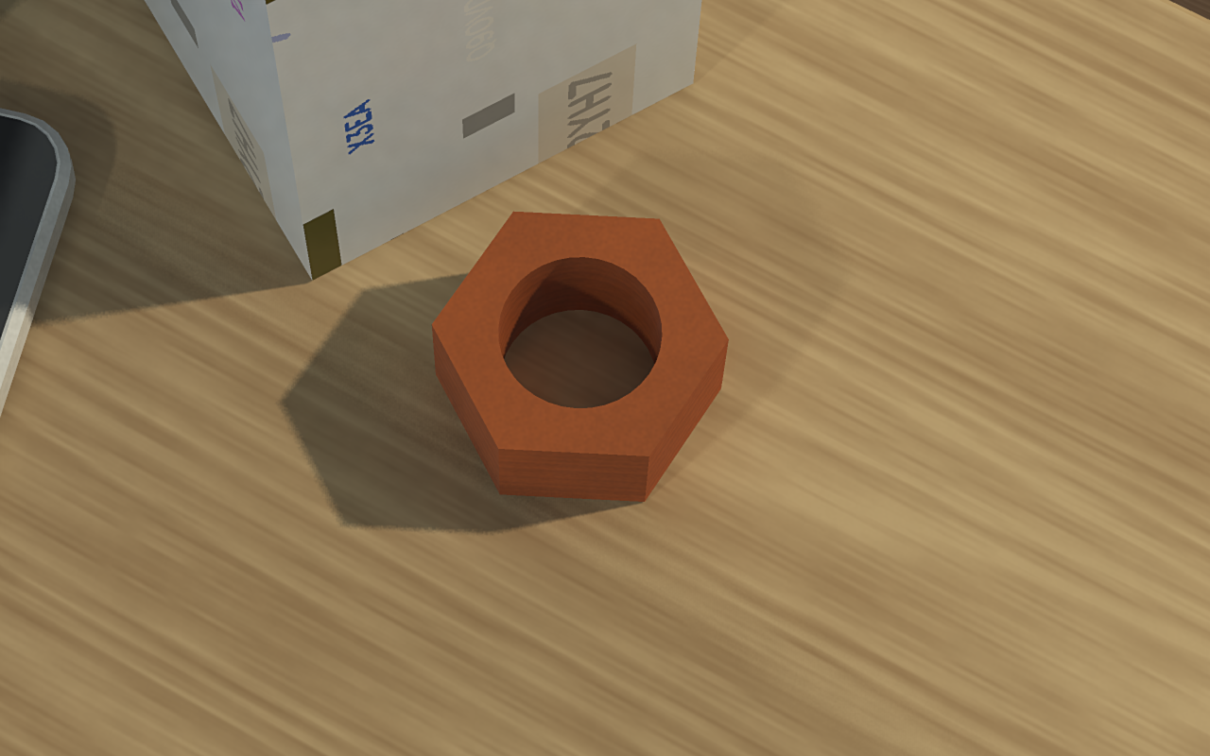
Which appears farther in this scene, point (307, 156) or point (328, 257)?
point (328, 257)

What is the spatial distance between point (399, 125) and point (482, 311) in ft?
0.10

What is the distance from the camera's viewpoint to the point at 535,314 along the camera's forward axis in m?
0.48

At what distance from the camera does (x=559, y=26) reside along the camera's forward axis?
45.3 centimetres

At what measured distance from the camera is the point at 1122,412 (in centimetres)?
47.9

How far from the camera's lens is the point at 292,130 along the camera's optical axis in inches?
17.12

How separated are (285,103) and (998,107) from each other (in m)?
0.13

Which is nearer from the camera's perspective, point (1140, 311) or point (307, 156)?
point (307, 156)

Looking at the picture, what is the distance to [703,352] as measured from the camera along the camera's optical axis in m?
0.46

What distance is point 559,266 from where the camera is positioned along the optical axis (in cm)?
46.6

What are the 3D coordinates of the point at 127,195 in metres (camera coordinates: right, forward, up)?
(-0.076, 0.489, 0.029)

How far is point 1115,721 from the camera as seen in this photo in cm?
46.0

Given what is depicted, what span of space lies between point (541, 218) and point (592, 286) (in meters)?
0.01

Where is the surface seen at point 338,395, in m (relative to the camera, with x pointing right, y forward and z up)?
(-0.041, 0.477, -0.003)

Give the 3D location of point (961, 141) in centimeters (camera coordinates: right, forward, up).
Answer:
(5.7, 49.5, 3.8)

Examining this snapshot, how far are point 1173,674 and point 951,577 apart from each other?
0.04 m

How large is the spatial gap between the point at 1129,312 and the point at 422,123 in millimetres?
117

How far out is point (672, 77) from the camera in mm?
491

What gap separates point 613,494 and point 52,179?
0.331 feet

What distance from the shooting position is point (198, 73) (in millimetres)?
486
